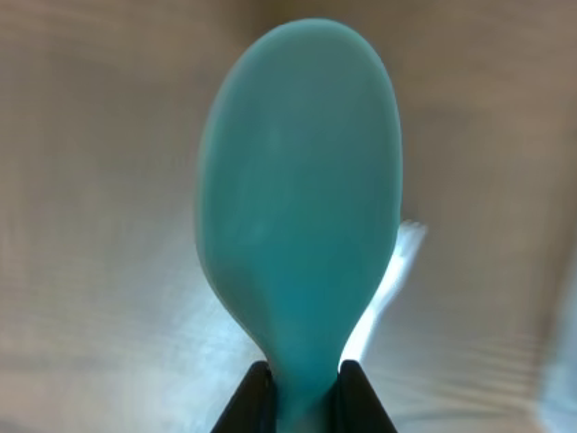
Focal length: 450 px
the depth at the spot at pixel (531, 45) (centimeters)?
25.4 centimeters.
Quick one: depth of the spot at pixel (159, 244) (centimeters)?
27.0 centimeters.
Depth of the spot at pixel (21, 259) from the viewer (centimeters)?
27.0 centimeters.
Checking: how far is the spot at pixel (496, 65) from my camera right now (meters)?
0.255 meters.
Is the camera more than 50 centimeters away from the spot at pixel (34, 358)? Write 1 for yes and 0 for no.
0
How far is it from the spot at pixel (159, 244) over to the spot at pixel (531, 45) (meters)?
0.246 meters.
